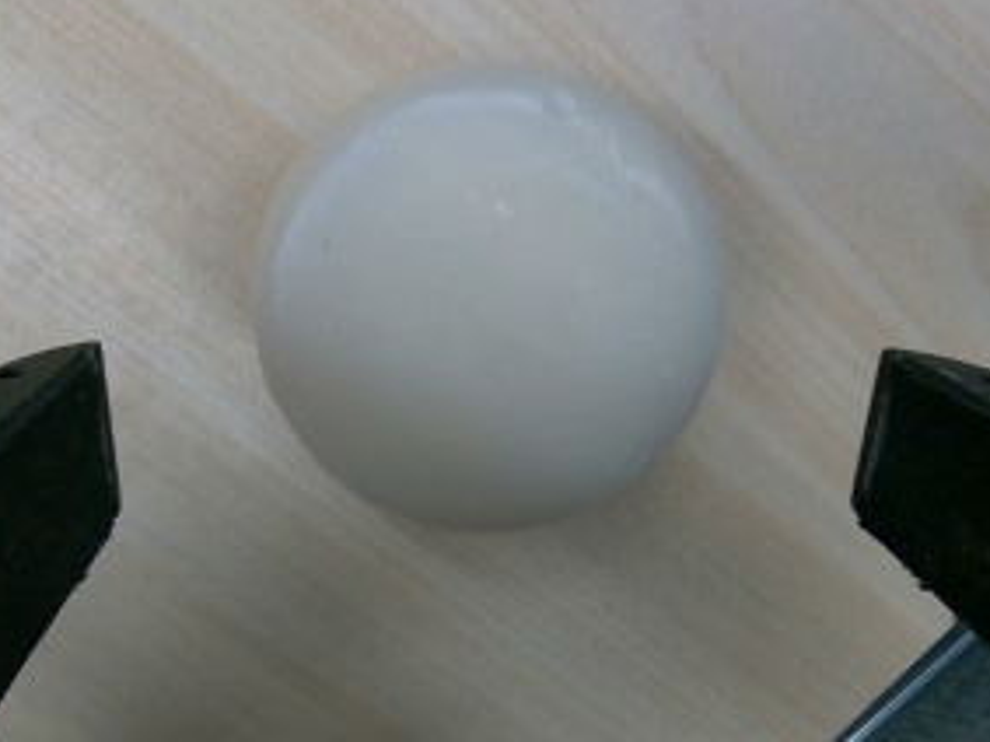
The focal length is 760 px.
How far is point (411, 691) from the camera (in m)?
0.153
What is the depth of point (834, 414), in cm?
14.0
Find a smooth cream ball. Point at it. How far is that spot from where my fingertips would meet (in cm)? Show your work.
Where the fingertips would meet: at (474, 380), depth: about 11.2 cm
Smooth cream ball: at (446, 208), depth: about 10.1 cm
Ahead = object depth - fingertip depth = 10.1 - 11.2 = -1.1 cm
Right of the fingertips: about -0.5 cm
Down from the fingertips: about -2.4 cm
Total distance = sqrt(ahead^2 + right^2 + down^2) = sqrt((-1.1)^2 + (-0.5)^2 + (-2.4)^2) = 2.7 cm
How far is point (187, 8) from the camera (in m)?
0.125
